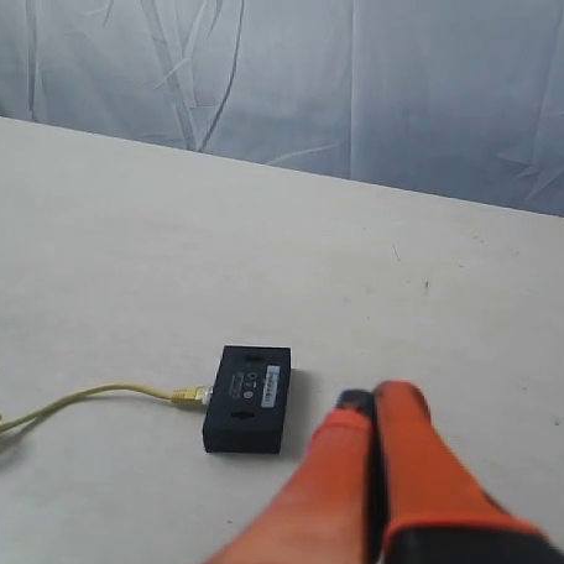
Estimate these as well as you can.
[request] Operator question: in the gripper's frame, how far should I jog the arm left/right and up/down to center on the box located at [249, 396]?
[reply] Aligning the claw with the box located at [249, 396] in the end effector's frame takes 3.4in left and 6.7in down.
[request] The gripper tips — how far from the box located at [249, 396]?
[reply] The distance from the fingertips to the box located at [249, 396] is 13.6in.
